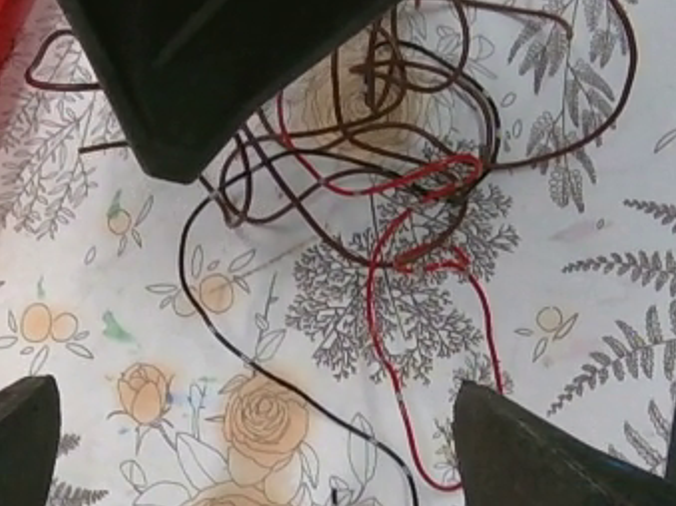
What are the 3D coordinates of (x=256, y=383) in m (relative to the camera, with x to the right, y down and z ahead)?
(-0.025, 0.040, 0.239)

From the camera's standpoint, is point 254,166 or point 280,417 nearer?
point 280,417

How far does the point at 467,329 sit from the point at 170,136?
0.387 feet

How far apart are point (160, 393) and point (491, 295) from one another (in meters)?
0.106

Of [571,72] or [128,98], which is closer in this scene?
[128,98]

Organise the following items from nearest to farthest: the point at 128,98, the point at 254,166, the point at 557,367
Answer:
the point at 128,98, the point at 557,367, the point at 254,166

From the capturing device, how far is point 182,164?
6.60 inches

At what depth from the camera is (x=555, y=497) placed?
0.099 meters

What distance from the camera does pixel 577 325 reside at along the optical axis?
23.8 centimetres

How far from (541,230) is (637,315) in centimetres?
3.7

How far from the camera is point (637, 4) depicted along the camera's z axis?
26.5 cm

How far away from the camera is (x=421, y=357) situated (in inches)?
9.37

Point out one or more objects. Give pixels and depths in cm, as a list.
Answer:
- nest [409,152]: 25.6 cm

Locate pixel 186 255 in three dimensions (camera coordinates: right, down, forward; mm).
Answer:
(-49, 1, 252)

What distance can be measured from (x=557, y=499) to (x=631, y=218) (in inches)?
6.45

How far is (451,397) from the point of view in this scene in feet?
0.768

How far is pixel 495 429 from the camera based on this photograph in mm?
125

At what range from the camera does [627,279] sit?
0.241 meters
